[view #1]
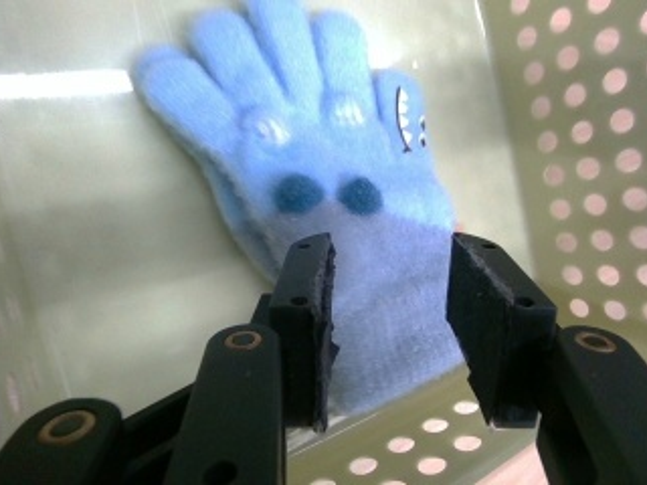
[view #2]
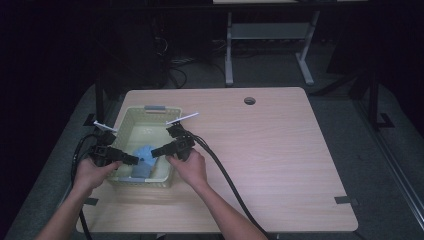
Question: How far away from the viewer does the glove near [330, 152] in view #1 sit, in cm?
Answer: 13.8 cm

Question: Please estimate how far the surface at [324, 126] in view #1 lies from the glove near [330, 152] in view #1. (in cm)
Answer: 0.9 cm

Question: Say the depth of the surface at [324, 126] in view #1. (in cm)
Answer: 14.0 cm

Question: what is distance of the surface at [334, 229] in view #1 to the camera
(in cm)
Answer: 13.3 cm

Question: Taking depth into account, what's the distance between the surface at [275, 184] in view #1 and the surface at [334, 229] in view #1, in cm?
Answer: 2.2 cm

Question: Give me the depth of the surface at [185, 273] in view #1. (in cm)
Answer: 14.4 cm

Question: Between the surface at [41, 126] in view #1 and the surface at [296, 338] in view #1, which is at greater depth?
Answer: the surface at [41, 126] in view #1

